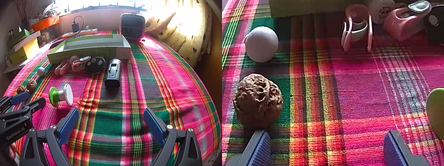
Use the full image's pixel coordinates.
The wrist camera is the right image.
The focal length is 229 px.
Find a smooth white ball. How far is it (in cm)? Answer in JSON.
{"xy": [261, 44], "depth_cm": 15.3}
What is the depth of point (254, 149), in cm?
9.4
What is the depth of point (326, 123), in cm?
13.2
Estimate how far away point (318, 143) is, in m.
0.124
